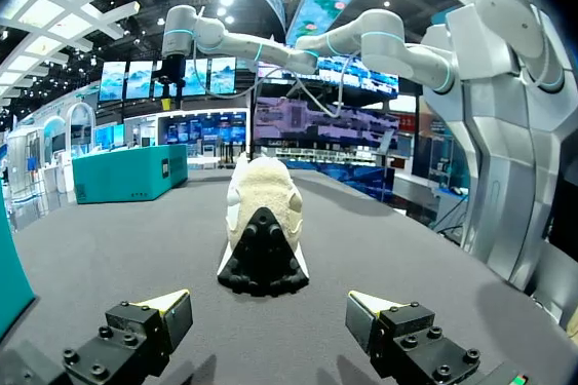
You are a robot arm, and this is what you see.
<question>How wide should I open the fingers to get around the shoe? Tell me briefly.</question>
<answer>Something like 2.8 inches.</answer>
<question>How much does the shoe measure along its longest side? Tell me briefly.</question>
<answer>Roughly 4.9 inches.</answer>
